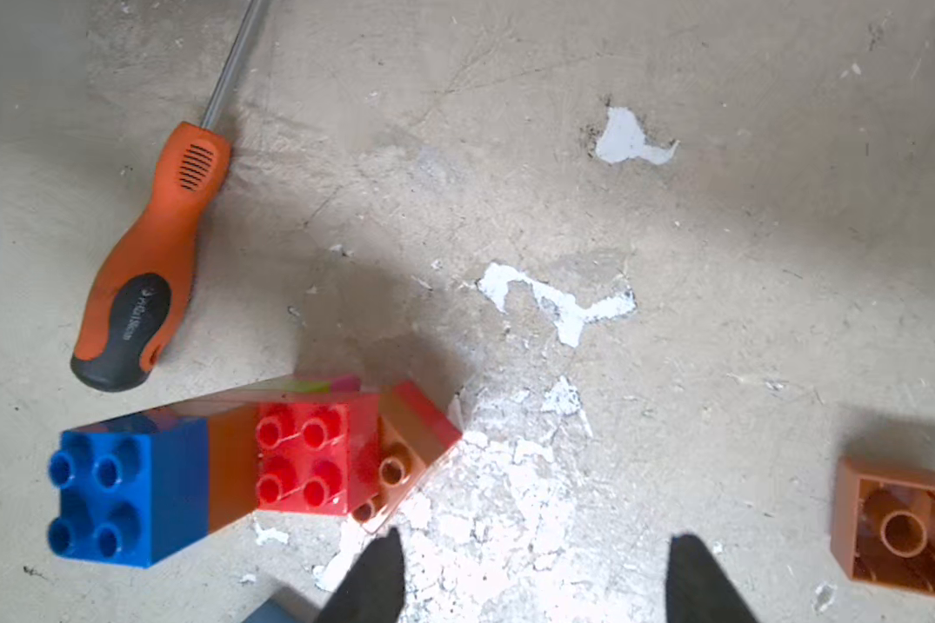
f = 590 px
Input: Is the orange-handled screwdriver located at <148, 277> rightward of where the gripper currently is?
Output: No.
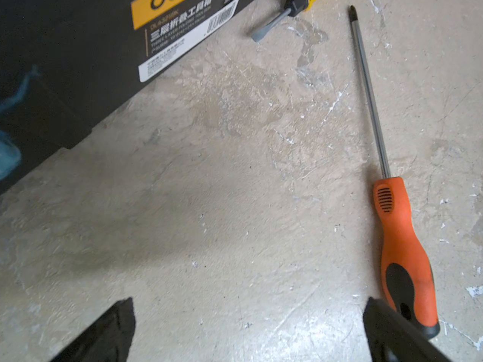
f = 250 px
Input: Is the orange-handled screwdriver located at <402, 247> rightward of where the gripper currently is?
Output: Yes.
